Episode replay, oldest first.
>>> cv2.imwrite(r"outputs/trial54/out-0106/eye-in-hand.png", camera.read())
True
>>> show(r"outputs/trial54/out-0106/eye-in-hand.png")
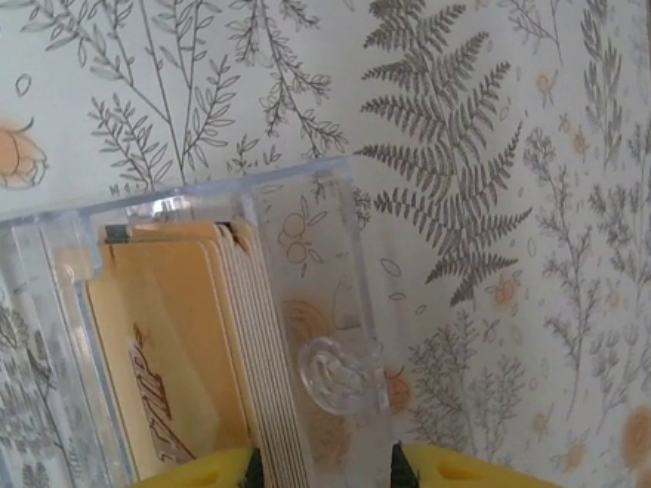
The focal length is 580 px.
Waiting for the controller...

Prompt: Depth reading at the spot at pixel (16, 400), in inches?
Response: The image puts the spot at pixel (16, 400) at a depth of 6.8 inches.

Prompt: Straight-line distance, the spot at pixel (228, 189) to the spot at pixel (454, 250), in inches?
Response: Straight-line distance, the spot at pixel (228, 189) to the spot at pixel (454, 250): 4.5 inches.

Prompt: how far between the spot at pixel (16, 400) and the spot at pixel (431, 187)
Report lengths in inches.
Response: The spot at pixel (16, 400) and the spot at pixel (431, 187) are 7.1 inches apart.

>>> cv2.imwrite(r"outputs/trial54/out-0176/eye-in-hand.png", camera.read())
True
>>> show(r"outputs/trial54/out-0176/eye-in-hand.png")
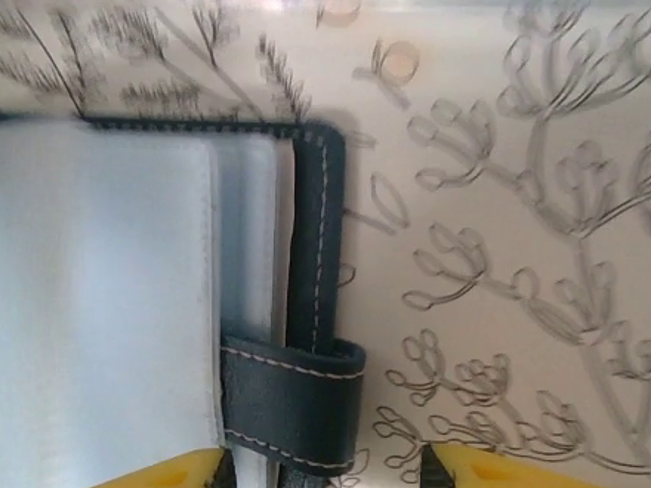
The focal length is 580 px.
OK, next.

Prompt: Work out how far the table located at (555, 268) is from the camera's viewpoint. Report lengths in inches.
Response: Along the camera's viewing axis, the table located at (555, 268) is 4.2 inches out.

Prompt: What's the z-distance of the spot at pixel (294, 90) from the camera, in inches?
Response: From the viewpoint of this photo, the spot at pixel (294, 90) is 4.5 inches away.

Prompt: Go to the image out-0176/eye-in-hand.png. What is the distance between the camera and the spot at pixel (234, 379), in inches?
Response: The estimated depth of the spot at pixel (234, 379) from the camera is 4.0 inches.

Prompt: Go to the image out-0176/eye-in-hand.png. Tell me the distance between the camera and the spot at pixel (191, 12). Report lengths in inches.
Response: Measured from the camera, the spot at pixel (191, 12) is 4.6 inches away.

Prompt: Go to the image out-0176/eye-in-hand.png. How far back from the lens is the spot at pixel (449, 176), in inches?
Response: The range from the camera to the spot at pixel (449, 176) is 4.3 inches.

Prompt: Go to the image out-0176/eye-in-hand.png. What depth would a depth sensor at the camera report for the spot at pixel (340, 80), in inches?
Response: The range from the camera to the spot at pixel (340, 80) is 4.4 inches.

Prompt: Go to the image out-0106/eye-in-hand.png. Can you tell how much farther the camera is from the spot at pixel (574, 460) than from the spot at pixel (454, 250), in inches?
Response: From the camera, the spot at pixel (574, 460) is more distant than the spot at pixel (454, 250) by 2.4 inches.

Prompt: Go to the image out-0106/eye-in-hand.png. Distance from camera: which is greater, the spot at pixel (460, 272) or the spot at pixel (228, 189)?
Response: Checking the spot at pixel (460, 272) against the spot at pixel (228, 189), the farther from the camera turns out to be the spot at pixel (460, 272).

